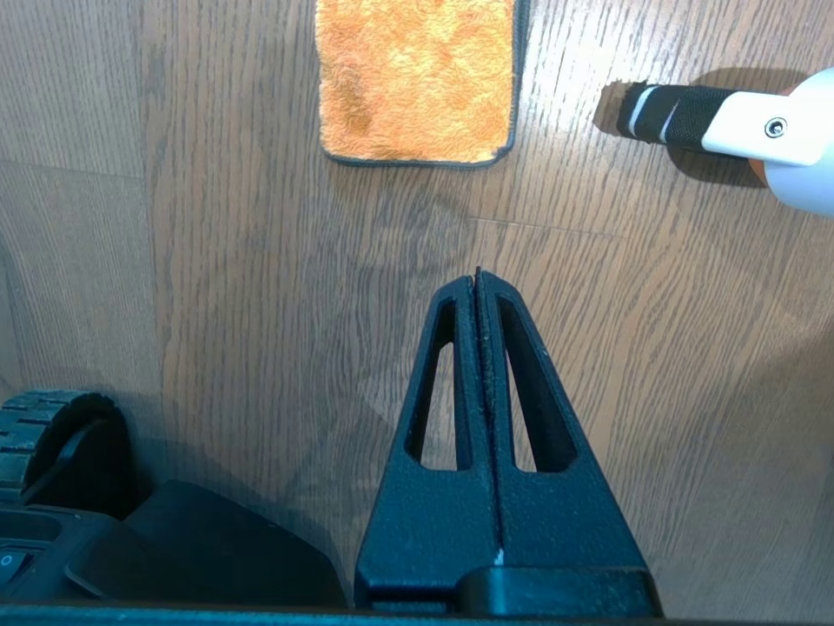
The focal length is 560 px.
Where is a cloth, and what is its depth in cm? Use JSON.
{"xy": [418, 83], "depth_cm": 39.2}
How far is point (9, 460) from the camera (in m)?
0.392
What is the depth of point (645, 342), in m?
0.464
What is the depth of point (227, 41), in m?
0.394
